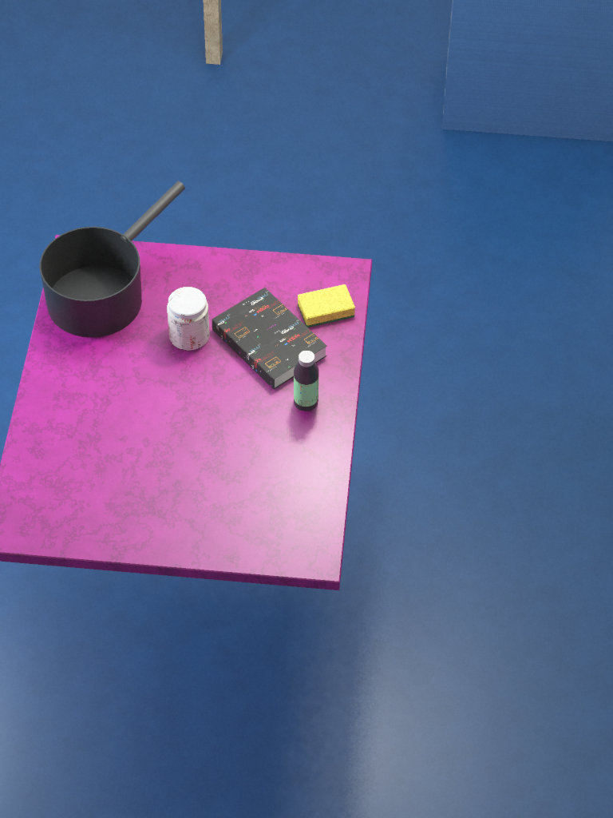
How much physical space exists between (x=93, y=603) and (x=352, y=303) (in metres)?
0.963

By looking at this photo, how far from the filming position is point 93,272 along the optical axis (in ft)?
12.744

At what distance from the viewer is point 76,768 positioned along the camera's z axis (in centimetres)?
397.4

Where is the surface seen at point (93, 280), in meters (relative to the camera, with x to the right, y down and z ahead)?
(-0.438, -0.264, 3.871)

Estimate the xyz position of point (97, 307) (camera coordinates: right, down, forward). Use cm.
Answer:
(-41.2, -19.9, 371.1)

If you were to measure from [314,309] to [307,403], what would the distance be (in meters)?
0.236

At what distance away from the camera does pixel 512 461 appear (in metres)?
4.480

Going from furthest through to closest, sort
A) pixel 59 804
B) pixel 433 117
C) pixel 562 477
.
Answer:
1. pixel 433 117
2. pixel 562 477
3. pixel 59 804

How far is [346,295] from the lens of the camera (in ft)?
12.518

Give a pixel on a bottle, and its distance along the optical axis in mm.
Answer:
(306, 382), 3601 mm

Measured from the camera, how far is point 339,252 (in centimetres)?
488.9

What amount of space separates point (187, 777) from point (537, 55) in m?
2.135

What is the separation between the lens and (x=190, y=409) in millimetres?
3673

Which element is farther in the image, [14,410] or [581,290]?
[581,290]

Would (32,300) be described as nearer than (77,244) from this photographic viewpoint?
No

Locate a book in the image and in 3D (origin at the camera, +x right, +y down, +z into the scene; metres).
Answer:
[267,336], at (-0.077, -0.144, 3.746)

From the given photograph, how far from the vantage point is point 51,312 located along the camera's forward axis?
12.423ft

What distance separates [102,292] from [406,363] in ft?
3.468

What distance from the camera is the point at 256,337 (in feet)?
12.284
